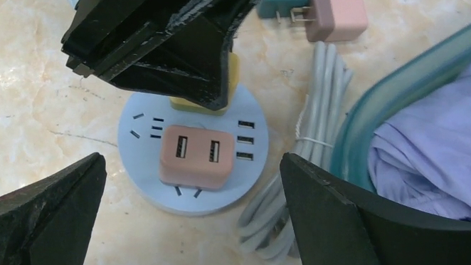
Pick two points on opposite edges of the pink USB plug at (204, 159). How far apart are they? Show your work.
Real size ≈ 3.9 cm
Edges: (160, 153), (232, 163)
Apparent size = √((232 − 160)² + (163 − 153)²) = 73 px
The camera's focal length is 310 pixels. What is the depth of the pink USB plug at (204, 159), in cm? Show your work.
Distance = focal length × real size / apparent size = 310 × 3.9 / 73 = 16.6 cm
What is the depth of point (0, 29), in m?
0.265
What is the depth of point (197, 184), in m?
0.190
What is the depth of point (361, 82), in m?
0.274
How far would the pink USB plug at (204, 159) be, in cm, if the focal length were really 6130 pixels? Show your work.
Distance = focal length × real size / apparent size = 6130 × 3.9 / 73 = 327.5 cm
